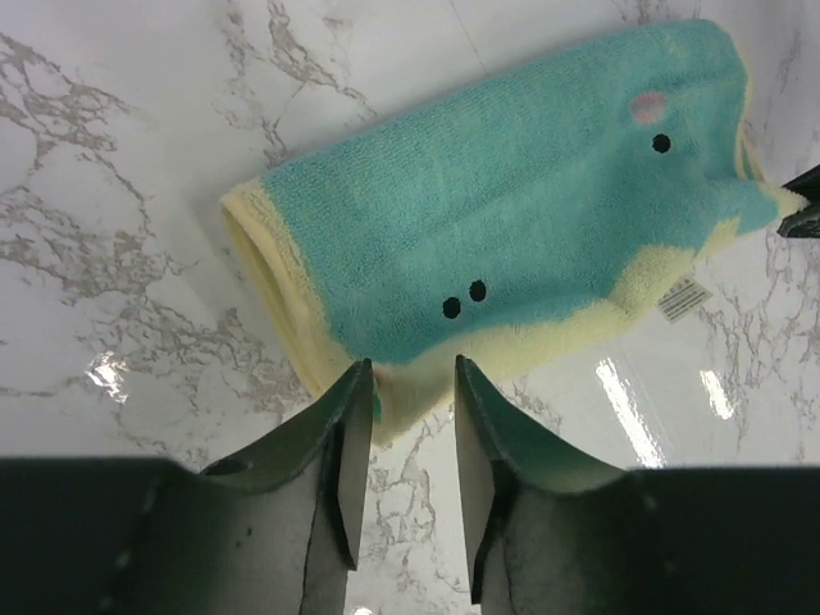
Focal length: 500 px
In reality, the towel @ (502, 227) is 11 centimetres wide.
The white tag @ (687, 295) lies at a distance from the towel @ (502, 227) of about 15 centimetres.
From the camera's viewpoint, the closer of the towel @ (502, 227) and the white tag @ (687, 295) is the towel.
